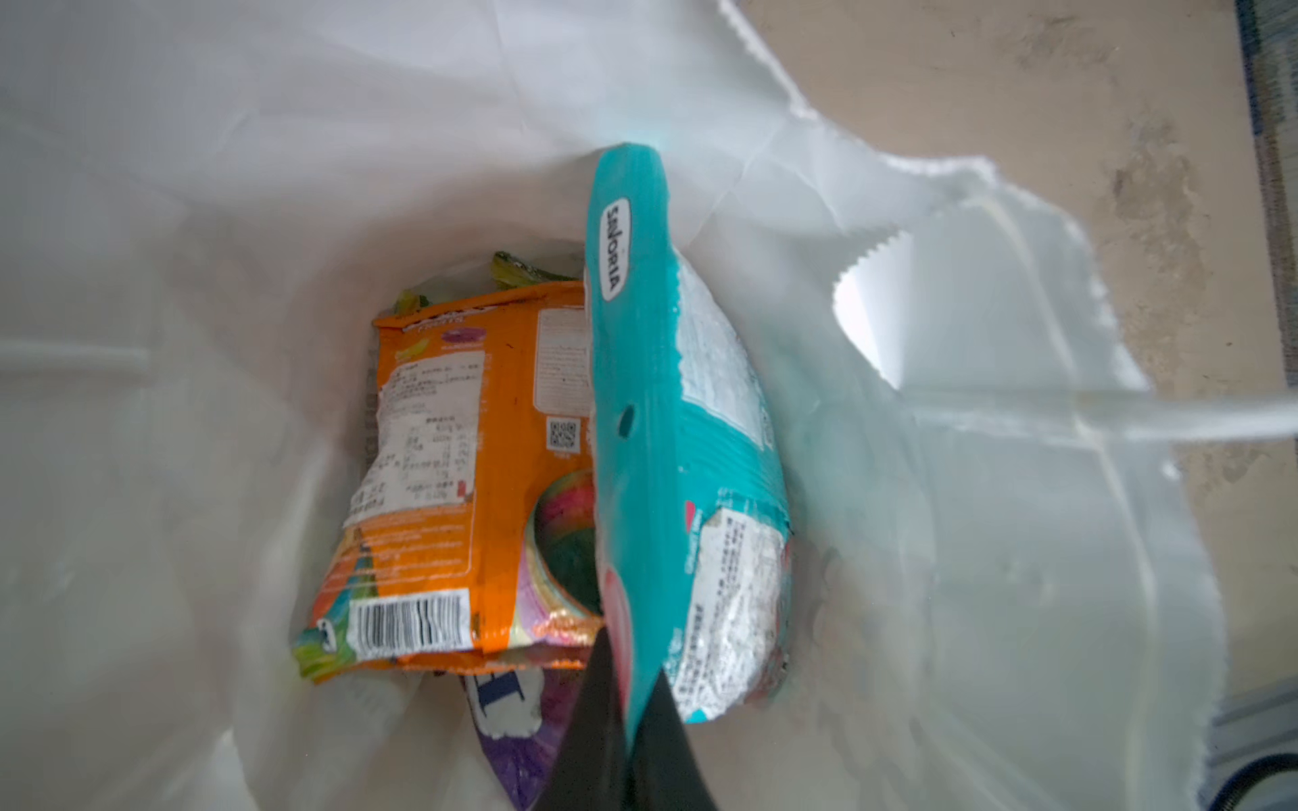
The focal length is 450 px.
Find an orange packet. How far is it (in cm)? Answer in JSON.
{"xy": [457, 586], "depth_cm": 13.0}
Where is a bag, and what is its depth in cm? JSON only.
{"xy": [254, 161], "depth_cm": 9.4}
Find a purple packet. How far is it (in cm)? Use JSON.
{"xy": [520, 702], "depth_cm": 16.5}
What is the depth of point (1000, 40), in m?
0.359
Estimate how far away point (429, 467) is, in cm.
14.6
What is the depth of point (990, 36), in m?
0.358
